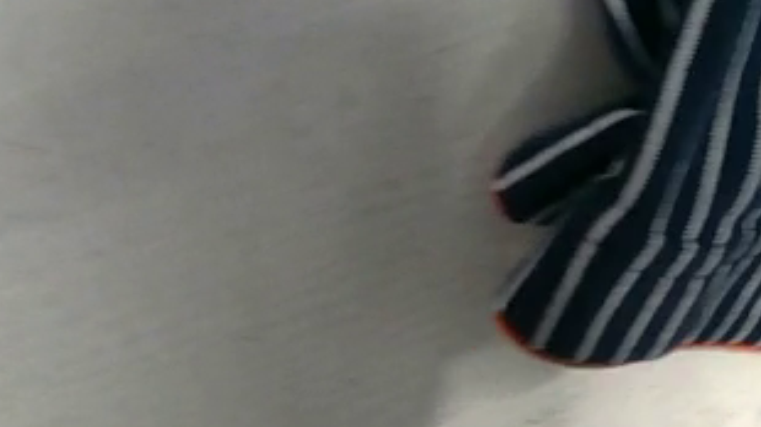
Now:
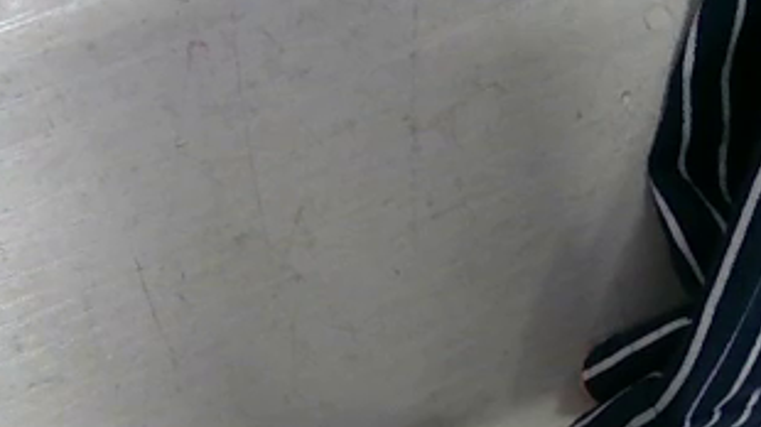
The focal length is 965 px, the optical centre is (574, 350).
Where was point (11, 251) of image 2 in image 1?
out of view
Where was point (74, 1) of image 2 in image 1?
out of view
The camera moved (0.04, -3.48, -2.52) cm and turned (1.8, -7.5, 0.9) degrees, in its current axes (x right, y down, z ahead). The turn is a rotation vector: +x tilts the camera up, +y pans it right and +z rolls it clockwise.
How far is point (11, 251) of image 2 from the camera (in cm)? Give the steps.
Match in image 1: out of view, so can't triangulate
Estimated depth ~ 11.1 cm
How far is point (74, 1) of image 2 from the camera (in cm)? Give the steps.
Match in image 1: out of view, so can't triangulate
Estimated depth ~ 9.9 cm
